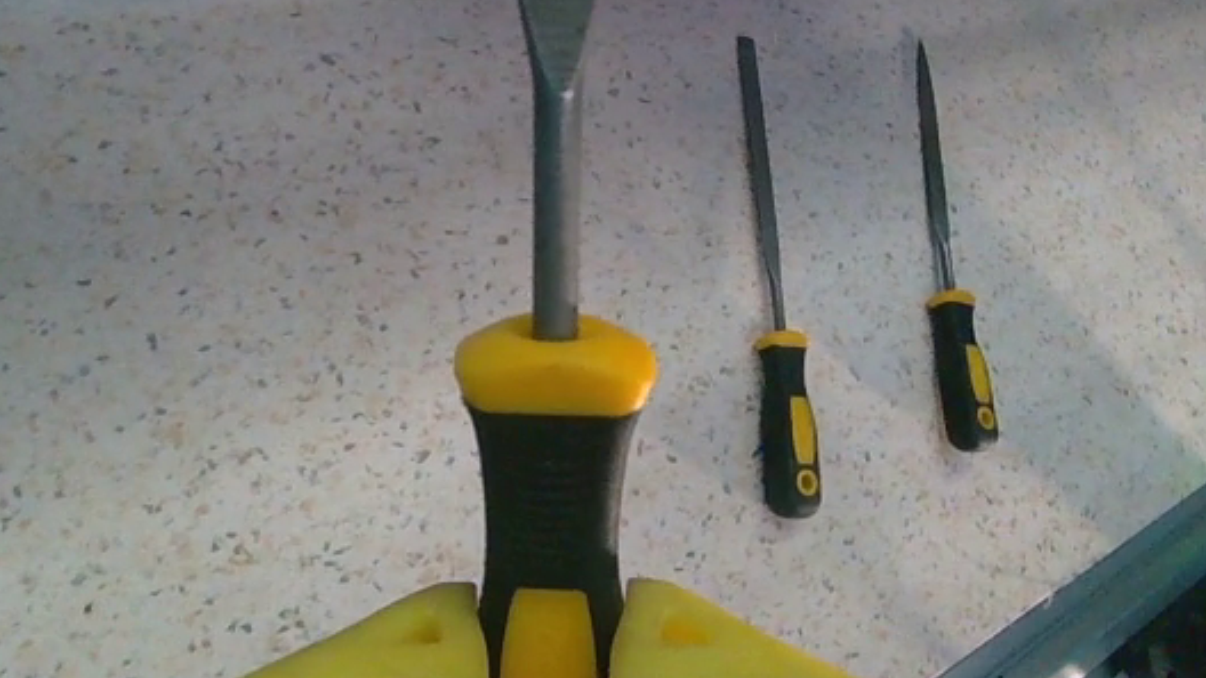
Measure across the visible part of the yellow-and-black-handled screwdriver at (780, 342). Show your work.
Real span ≈ 15.3 cm
Endpoints: (762, 93), (794, 516)
Apparent span = √((794 − 762)² + (516 − 93)²) = 424 px
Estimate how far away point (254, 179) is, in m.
0.245
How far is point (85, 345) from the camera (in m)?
0.218
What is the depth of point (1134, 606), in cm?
35.4
